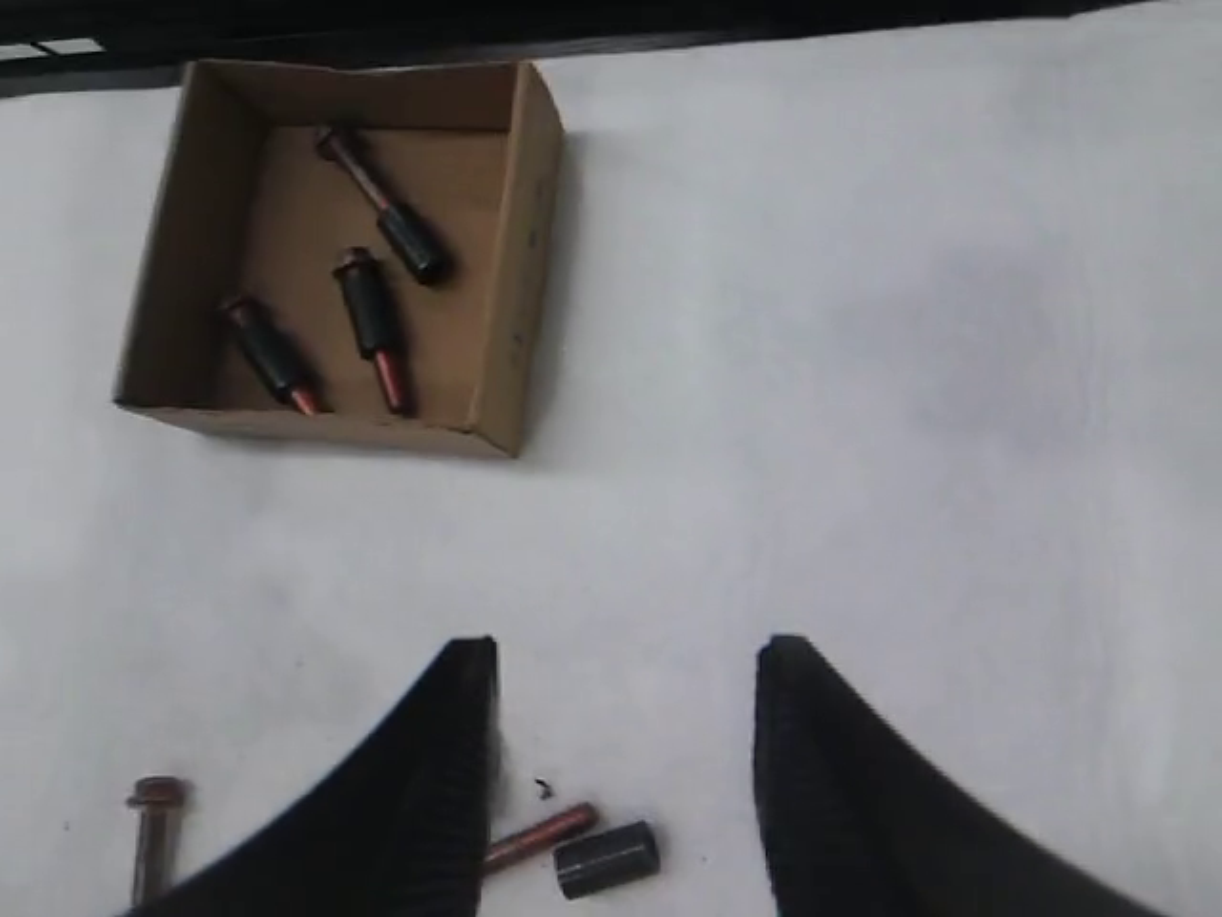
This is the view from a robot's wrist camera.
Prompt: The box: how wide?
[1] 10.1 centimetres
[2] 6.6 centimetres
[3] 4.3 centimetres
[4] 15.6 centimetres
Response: [4] 15.6 centimetres

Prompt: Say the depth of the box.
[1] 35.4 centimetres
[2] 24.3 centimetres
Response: [1] 35.4 centimetres

